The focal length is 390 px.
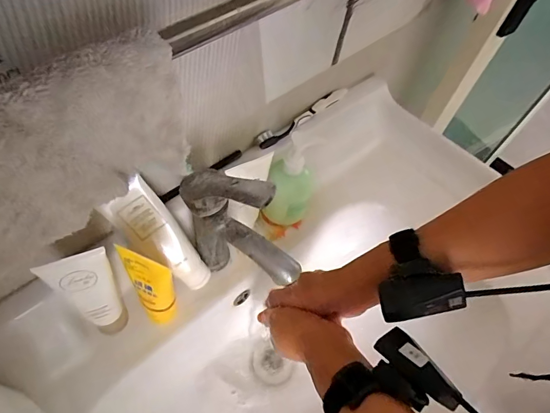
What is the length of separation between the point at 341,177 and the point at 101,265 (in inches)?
15.25

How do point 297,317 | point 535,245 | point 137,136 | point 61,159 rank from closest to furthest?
1. point 61,159
2. point 137,136
3. point 535,245
4. point 297,317

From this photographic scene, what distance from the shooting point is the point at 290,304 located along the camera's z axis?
43.0cm

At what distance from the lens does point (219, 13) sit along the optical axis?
244 millimetres

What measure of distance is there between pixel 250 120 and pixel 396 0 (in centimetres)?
26.7

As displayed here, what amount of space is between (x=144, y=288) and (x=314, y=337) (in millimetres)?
182

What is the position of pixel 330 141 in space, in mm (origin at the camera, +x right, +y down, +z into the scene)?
(86, -102, 612)

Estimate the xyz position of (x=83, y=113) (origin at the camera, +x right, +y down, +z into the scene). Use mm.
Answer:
(-103, -50, 201)

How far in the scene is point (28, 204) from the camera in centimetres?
20.5

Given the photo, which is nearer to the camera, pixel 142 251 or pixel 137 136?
pixel 137 136

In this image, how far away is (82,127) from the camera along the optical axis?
8.07 inches

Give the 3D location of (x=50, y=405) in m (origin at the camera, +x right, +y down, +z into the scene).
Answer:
(-0.237, 0.210, 0.392)

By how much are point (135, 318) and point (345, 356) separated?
10.06 inches

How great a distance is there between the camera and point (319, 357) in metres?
0.384

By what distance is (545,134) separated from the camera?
2353mm

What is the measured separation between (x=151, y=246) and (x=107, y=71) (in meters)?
0.264

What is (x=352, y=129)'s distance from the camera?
2.071 ft

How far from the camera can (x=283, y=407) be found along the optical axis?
1.774 feet

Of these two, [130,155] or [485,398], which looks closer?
[130,155]

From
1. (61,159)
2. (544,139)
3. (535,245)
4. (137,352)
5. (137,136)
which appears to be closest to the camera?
(61,159)

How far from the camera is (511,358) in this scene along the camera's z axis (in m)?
0.497

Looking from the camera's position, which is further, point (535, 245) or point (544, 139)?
point (544, 139)

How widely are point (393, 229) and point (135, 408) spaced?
0.439m
